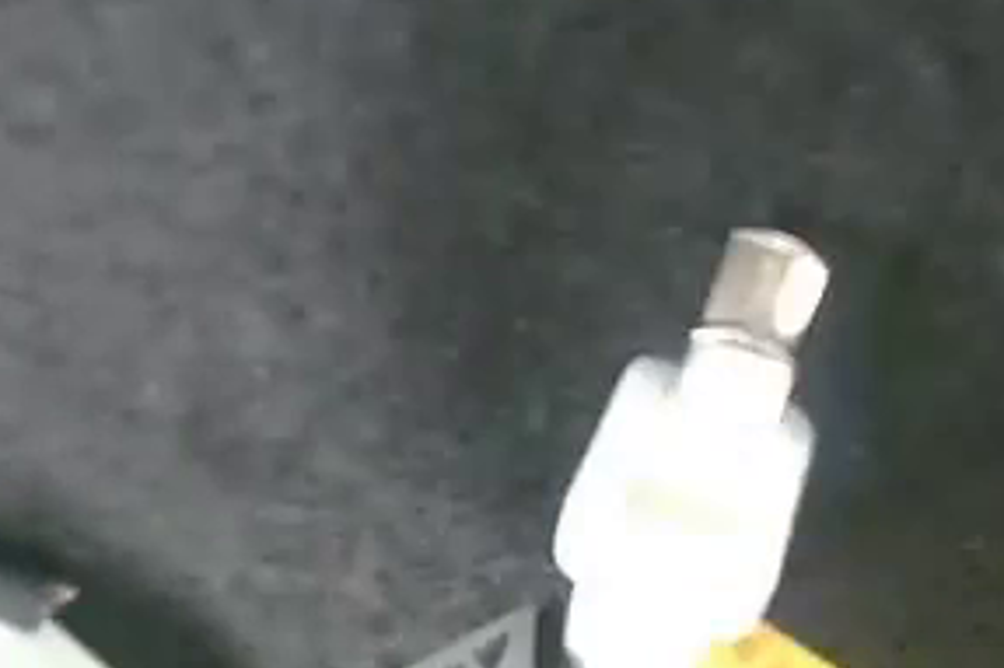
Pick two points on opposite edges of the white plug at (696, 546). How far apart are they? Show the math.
Physical span ≈ 1.6 cm
Opposite edges: (563, 502), (779, 574)
Apparent span = sqrt((779 - 563)^2 + (574 - 502)^2) = 228 px
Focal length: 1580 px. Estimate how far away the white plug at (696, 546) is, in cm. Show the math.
Depth = focal length * physical span / apparent span = 1580 * 1.6 / 228 = 11.1 cm
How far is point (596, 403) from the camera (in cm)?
11.6
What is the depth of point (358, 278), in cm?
11.1
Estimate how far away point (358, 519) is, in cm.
12.3
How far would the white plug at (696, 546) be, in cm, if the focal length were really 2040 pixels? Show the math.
Depth = focal length * physical span / apparent span = 2040 * 1.6 / 228 = 14.3 cm
